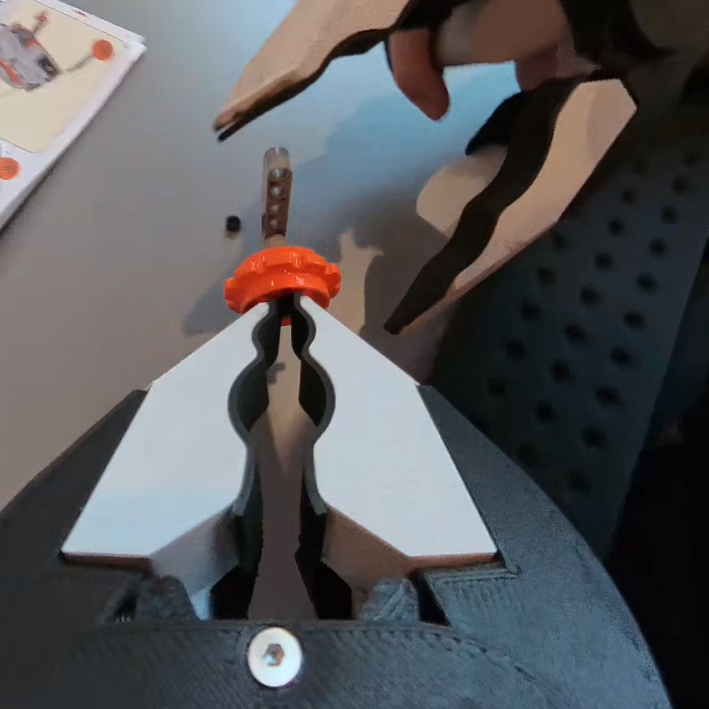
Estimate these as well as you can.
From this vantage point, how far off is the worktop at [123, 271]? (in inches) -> About 8.5 inches from the camera.
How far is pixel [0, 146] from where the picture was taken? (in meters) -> Roughly 0.210 meters.
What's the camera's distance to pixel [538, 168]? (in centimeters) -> About 14.9 centimeters from the camera.
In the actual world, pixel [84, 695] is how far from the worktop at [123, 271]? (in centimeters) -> Somewhere around 21.0 centimeters.
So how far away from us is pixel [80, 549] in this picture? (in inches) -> It's 2.4 inches away.
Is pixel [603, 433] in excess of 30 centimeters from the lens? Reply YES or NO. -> NO
